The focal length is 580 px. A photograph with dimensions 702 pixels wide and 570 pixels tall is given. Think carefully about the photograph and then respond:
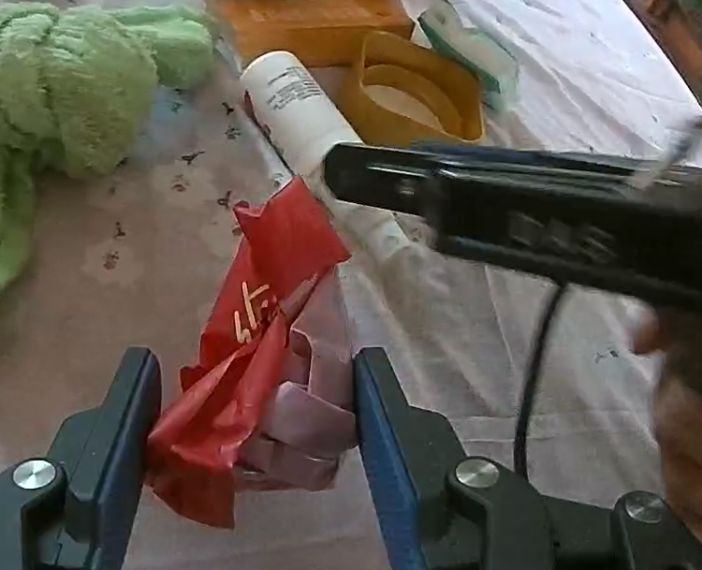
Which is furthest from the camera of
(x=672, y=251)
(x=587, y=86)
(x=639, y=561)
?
(x=587, y=86)

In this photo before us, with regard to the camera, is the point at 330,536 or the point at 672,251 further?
the point at 330,536

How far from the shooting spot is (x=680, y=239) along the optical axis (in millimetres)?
103

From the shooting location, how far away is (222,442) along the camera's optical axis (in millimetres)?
105

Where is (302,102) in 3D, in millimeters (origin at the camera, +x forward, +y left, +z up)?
(222, 18, 73)

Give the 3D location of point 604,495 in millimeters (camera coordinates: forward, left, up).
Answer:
(215, -109, -90)

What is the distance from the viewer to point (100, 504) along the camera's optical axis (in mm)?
74

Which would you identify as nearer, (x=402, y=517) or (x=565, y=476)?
(x=402, y=517)

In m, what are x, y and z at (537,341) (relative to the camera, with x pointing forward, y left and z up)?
(0.233, -0.079, -0.025)

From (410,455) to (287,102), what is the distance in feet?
0.560

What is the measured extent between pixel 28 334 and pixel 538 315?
0.677 ft

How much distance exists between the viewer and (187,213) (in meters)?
0.205

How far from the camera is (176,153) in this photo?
21.6cm

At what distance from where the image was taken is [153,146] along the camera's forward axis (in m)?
0.214

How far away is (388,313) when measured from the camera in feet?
0.717

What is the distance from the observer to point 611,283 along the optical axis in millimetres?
112

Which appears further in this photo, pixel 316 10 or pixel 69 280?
pixel 316 10

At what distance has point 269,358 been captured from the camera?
112 mm

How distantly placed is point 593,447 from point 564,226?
0.152 m

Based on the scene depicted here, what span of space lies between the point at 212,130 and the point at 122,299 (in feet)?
0.291

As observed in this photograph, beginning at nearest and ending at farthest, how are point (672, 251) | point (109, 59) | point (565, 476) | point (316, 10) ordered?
1. point (672, 251)
2. point (109, 59)
3. point (565, 476)
4. point (316, 10)

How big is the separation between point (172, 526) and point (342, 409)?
7.4cm

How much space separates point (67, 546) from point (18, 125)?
0.130 metres
